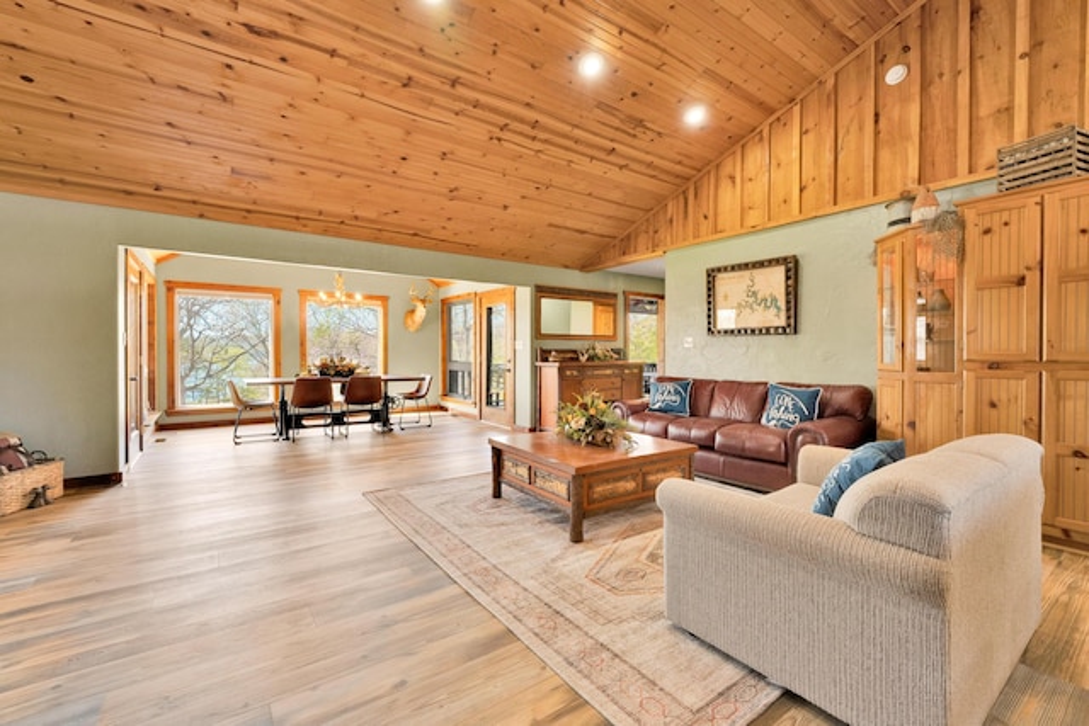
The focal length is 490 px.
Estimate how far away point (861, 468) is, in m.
1.687
